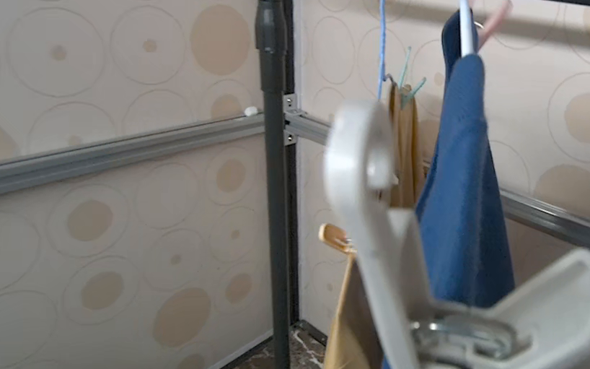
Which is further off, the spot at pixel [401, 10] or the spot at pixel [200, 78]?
spot at pixel [200, 78]
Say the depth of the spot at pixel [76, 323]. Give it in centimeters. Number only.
84.5
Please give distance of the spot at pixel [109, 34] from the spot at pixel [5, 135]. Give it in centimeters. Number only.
16.7
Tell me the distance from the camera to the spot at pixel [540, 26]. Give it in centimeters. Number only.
52.6
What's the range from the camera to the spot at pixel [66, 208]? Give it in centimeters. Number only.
78.1
